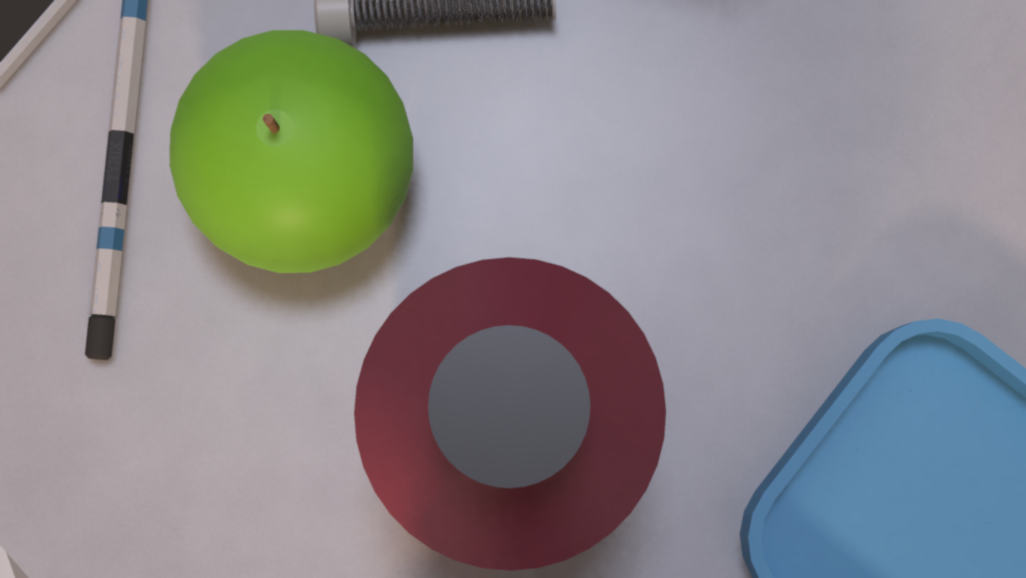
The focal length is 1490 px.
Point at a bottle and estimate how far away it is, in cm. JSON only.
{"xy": [510, 414], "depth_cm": 27.4}
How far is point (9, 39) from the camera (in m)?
0.41
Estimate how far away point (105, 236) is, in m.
0.41
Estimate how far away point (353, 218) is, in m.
0.37
